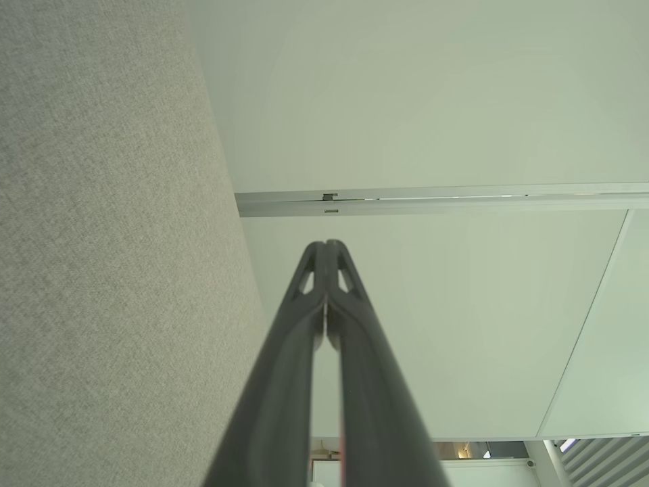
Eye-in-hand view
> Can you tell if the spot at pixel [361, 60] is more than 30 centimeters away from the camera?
Yep
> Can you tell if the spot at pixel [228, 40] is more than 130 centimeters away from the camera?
Nope
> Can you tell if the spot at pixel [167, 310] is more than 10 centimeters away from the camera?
Yep
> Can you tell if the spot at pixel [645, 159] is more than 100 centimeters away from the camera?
Nope
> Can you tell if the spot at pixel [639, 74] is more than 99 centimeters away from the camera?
Nope
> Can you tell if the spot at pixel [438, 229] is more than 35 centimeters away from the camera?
Yep
